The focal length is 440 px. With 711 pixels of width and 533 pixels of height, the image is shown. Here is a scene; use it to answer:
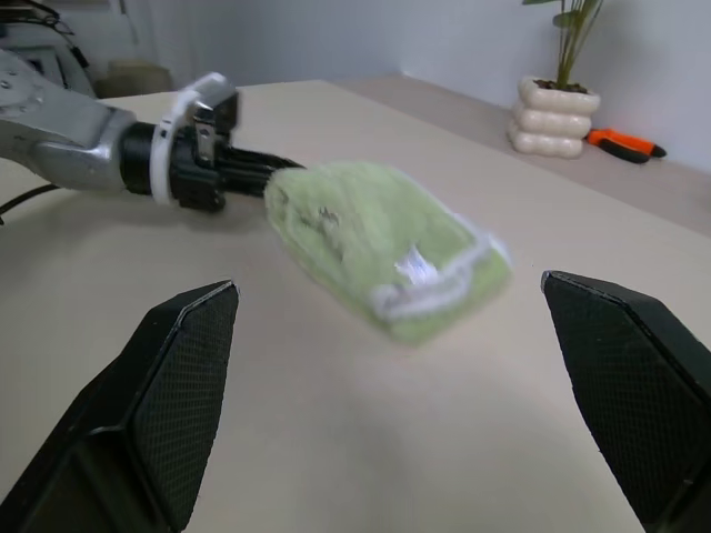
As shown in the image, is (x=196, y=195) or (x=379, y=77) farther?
(x=379, y=77)

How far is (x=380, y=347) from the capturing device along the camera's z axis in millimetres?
246

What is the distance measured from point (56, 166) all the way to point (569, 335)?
1.013ft

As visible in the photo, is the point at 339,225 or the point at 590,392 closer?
the point at 590,392

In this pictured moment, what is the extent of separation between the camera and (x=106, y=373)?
0.207 feet

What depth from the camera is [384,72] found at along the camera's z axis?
892 millimetres

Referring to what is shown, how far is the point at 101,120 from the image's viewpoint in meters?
0.284

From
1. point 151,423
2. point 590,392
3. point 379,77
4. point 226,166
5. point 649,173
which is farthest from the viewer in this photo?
point 379,77

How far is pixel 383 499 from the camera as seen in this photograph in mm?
177

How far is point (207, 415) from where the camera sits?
79mm

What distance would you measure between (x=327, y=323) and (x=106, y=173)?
175 millimetres

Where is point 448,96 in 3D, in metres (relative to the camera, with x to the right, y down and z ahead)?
(0.167, -0.294, 0.770)

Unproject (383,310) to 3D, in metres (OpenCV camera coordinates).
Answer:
(0.015, 0.022, 0.207)

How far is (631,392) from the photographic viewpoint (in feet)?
0.232

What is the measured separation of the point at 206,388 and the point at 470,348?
19.8 cm

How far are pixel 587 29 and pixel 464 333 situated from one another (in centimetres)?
47.5

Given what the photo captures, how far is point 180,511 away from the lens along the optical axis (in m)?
0.067
